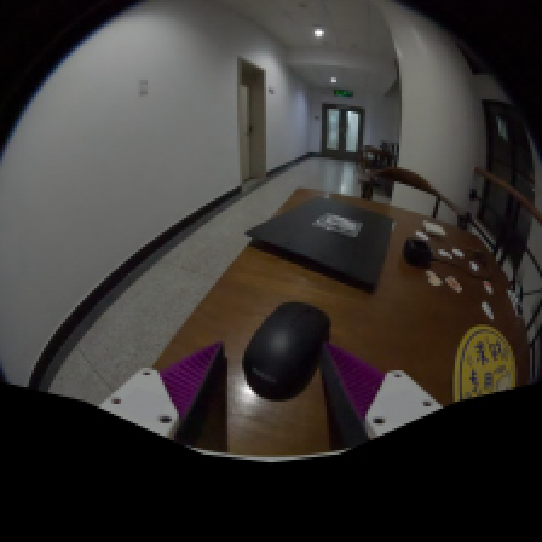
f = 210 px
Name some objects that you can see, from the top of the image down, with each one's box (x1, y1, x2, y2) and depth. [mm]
glass double door: [322, 104, 363, 160], 5162 mm
wooden chair: [361, 167, 467, 230], 992 mm
black laptop: [247, 198, 394, 288], 344 mm
small black device: [404, 237, 433, 266], 306 mm
black computer mouse: [242, 302, 331, 402], 141 mm

